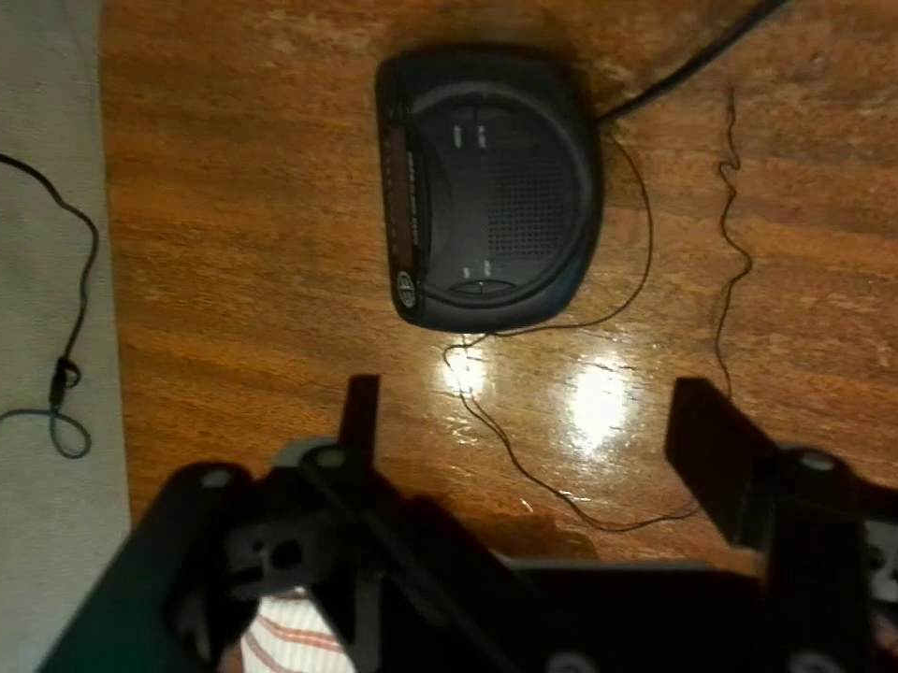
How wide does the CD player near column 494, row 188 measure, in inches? 3.9 in
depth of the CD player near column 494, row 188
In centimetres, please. 30.9 cm
